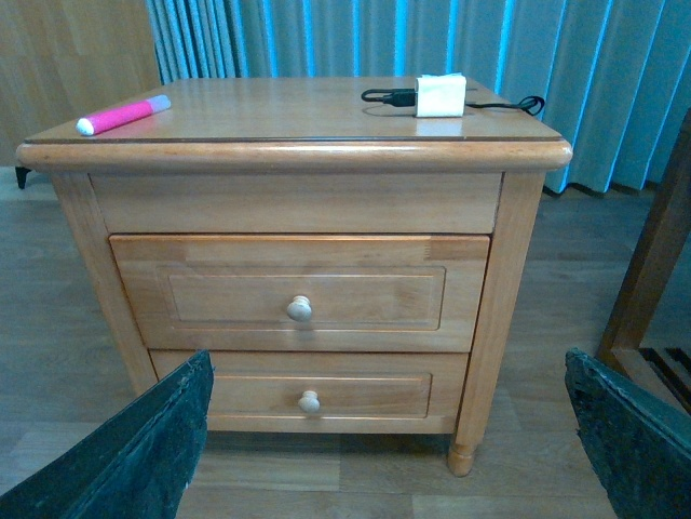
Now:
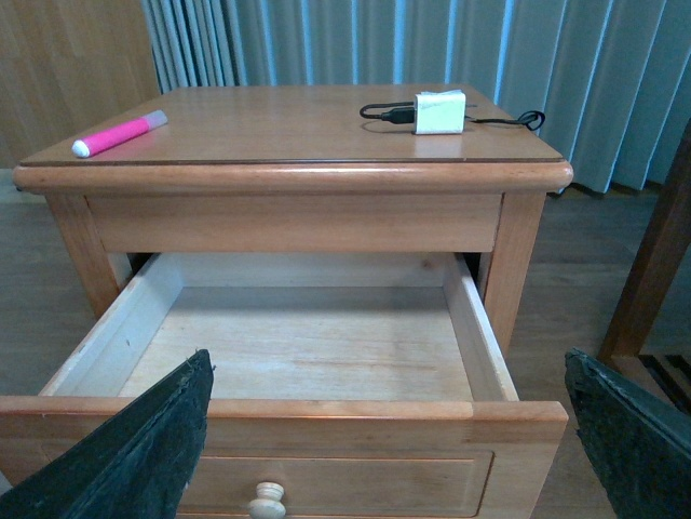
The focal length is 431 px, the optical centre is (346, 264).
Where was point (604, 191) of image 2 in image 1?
[603, 191]
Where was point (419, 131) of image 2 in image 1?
[420, 114]
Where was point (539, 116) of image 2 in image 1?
[538, 101]
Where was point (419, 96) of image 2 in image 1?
[420, 79]
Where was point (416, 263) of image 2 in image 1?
hidden
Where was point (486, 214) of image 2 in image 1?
[486, 194]
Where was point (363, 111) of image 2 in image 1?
[364, 95]
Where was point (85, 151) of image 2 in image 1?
[90, 130]
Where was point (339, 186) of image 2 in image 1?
[340, 164]
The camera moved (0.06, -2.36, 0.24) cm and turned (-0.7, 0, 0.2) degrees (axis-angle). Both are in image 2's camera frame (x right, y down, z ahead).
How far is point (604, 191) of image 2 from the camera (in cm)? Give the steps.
In image 1: (603, 191)
Lens distortion: small
With the camera's turn undone = (603, 191) rotated by (0.7, 0, -0.2) degrees = (603, 185)
Shift in y = 185 - 191 = -6 px, too small to triangulate
Estimated depth ~ 155.9 cm
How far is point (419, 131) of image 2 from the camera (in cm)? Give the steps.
In image 1: (420, 114)
Lens distortion: small
With the camera's turn undone = (420, 114) rotated by (0.7, 0, -0.2) degrees = (420, 108)
Shift in y = 108 - 131 = -23 px
Pixels from centre = 108 - 264 = -156 px
Depth = (focal length * move down - pixels from centre * move ahead) / shift = (431 * (-2.36) - (-156) * 0.24) / (-23) = (-1017.16 - (-37.44)) / (-23) = -979.72 / (-23) = 42.6 cm
